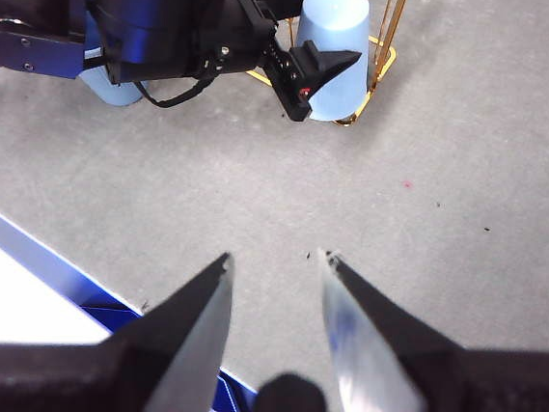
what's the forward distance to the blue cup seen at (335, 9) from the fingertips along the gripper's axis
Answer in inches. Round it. 11 inches
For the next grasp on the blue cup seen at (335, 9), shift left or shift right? right
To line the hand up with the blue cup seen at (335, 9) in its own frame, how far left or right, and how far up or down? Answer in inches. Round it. right 2 inches, up 3 inches
